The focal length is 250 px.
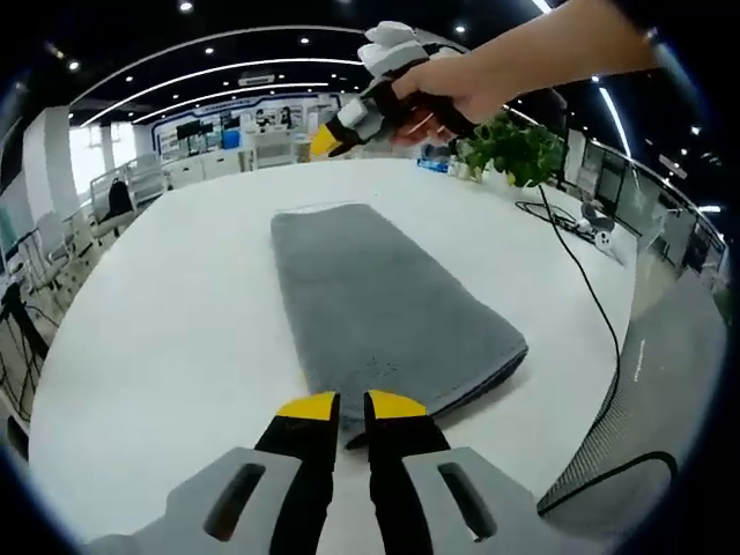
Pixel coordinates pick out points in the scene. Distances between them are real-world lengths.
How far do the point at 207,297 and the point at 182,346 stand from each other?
7.5 centimetres

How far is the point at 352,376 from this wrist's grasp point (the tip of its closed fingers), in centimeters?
3.8

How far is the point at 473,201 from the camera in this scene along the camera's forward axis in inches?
24.03

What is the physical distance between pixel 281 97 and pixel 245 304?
20.189 feet

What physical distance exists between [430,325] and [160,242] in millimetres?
512

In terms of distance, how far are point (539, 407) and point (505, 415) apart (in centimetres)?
3.8

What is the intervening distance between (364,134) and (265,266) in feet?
0.670

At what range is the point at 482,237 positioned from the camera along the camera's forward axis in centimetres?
41.2

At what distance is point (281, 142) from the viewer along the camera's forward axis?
2224 millimetres

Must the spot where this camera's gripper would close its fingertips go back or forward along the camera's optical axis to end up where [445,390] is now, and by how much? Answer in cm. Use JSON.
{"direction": "forward", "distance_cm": 2.3}

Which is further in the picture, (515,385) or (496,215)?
(496,215)

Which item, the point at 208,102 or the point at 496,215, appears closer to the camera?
the point at 496,215

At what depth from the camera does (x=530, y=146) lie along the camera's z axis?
0.562 metres

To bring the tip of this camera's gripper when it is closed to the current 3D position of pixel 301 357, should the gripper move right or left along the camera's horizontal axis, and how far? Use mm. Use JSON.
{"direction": "left", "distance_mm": 46}

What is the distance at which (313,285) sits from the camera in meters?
0.245

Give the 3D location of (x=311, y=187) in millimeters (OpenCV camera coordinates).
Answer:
(-147, -261, 630)

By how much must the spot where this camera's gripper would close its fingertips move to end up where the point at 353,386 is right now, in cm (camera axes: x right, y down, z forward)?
(-0.5, 1.8, 2.7)

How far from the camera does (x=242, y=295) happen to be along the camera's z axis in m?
0.252

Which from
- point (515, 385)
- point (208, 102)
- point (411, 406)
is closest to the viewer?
point (411, 406)

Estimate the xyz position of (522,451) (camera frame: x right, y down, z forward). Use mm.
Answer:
(116, 125, 121)

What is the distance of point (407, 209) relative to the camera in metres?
0.501

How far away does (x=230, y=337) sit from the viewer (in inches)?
8.01

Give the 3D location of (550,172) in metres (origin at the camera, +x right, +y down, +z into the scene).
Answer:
(0.610, -0.361, 0.573)

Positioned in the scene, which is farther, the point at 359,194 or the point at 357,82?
the point at 357,82

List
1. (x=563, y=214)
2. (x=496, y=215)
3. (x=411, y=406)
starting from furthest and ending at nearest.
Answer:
(x=563, y=214) → (x=496, y=215) → (x=411, y=406)

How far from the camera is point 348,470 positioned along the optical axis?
12.1 centimetres

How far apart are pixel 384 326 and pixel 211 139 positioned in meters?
5.870
